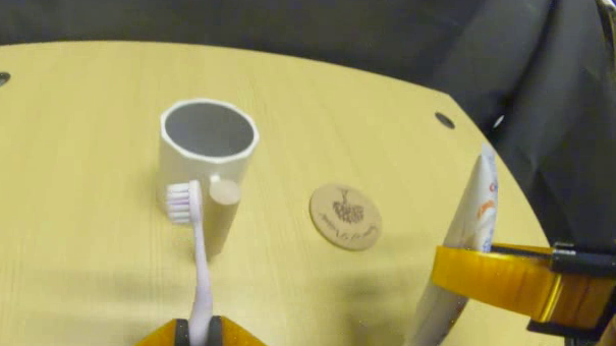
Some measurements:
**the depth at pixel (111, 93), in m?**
0.380 meters.

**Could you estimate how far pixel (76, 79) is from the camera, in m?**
0.378 meters.

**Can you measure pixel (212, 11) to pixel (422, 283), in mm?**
653 millimeters.

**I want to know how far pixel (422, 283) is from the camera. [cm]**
33.9 centimeters.

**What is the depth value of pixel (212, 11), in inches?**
23.1 inches.

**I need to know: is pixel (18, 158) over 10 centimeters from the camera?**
Yes.

